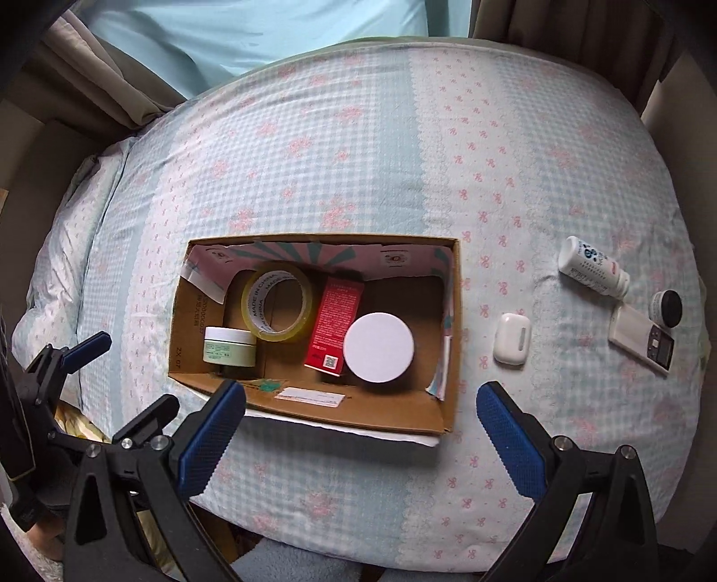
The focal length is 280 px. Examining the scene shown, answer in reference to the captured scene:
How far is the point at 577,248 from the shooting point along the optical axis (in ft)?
0.776

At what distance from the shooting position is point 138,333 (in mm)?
304

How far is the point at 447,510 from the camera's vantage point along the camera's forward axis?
0.246 meters

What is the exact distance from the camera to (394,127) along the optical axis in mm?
316

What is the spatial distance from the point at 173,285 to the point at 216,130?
10.31 inches

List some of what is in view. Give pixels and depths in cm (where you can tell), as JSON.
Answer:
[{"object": "small black-lidded jar", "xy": [666, 308]}, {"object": "open cardboard box", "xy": [453, 340]}, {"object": "green jar", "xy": [230, 344], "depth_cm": 26.1}, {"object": "white-lidded jar", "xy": [377, 347], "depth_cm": 22.9}, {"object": "white earbud case", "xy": [512, 338], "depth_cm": 26.7}, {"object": "red carton", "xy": [334, 329], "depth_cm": 26.4}]

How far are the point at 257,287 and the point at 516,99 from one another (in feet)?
1.633

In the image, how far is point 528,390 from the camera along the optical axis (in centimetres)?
26.0

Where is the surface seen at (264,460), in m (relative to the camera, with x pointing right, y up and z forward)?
(-0.111, -0.183, 0.271)

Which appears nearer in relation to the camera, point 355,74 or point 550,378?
point 550,378

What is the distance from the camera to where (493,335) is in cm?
27.4

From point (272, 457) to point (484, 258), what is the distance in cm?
33.2

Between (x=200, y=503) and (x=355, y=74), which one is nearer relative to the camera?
(x=200, y=503)

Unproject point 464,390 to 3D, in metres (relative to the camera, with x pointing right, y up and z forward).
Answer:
(0.111, -0.092, 0.268)

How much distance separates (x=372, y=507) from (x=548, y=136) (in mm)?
579

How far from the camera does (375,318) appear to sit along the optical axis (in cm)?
23.5

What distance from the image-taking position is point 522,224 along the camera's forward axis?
287 mm
